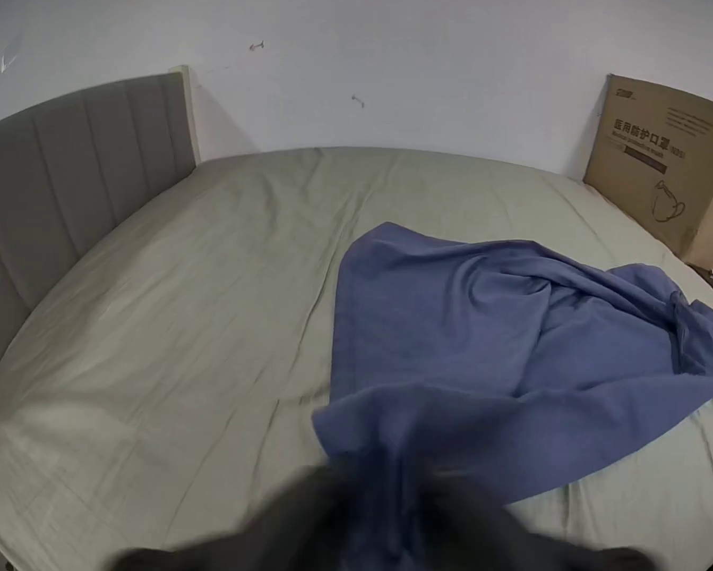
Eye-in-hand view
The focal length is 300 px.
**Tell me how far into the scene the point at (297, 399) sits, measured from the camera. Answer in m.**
roughly 0.22 m

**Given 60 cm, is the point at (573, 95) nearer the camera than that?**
no

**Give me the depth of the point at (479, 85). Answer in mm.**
roughly 841 mm

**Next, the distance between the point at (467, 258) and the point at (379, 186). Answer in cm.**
roughly 33 cm

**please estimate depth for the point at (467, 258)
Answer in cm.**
roughly 36 cm

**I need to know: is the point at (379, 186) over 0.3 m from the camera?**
yes

